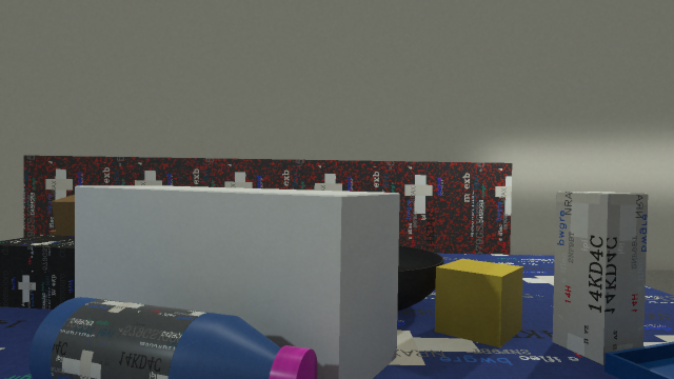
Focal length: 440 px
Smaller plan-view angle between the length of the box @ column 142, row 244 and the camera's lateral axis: 30°
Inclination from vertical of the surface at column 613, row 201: 0°
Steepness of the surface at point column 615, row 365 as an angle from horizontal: 90°
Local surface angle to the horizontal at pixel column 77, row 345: 65°
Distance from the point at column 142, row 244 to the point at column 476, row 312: 0.252 m
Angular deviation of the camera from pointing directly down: 89°
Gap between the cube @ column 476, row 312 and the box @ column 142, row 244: 0.068 m
